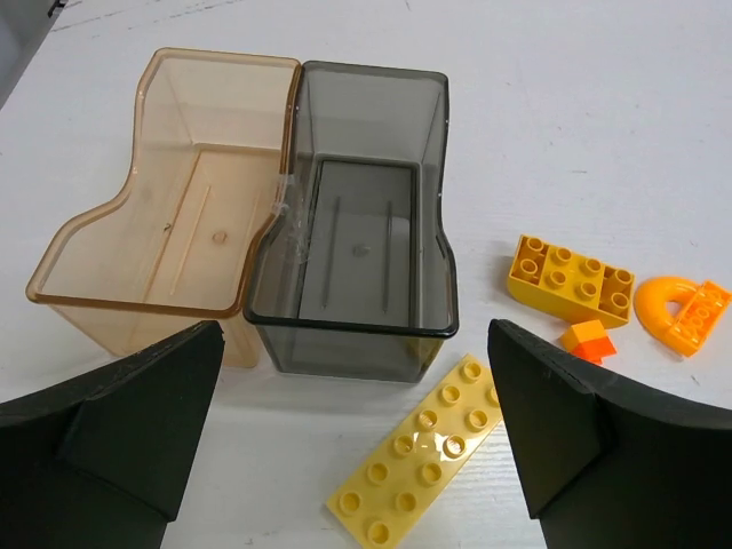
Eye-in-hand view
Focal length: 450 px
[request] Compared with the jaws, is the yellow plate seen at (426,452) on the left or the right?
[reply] right
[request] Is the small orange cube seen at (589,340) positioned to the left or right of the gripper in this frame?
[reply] right
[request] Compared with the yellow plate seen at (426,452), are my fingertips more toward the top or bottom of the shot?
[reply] top
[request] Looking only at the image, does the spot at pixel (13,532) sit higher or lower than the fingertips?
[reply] lower
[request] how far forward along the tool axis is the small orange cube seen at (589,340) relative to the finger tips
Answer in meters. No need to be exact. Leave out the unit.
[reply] 0.03
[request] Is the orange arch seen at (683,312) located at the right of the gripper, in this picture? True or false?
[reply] true
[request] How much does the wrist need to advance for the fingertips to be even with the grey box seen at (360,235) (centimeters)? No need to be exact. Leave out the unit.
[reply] 10
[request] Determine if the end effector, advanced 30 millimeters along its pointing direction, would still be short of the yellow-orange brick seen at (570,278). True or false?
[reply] true
